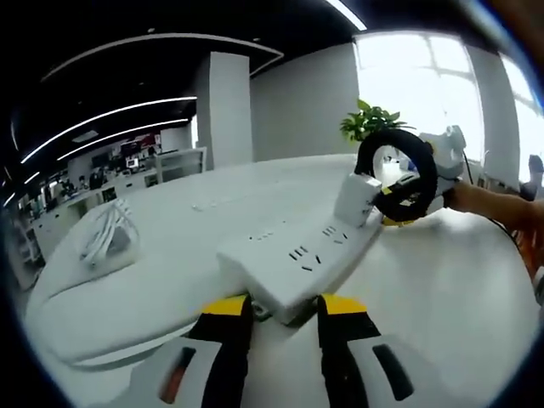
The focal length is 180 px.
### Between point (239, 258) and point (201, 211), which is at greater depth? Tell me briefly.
Looks like point (201, 211).

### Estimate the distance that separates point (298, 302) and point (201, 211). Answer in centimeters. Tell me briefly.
27.2 centimeters

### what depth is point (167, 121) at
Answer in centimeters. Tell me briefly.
Roughly 406.5 centimeters from the viewpoint.

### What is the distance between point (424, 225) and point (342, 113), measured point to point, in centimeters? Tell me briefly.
approx 244.5 centimeters

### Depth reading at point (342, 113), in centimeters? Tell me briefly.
Point (342, 113) sits about 210.8 centimeters away.

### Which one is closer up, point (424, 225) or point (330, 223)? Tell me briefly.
Looks like point (330, 223).

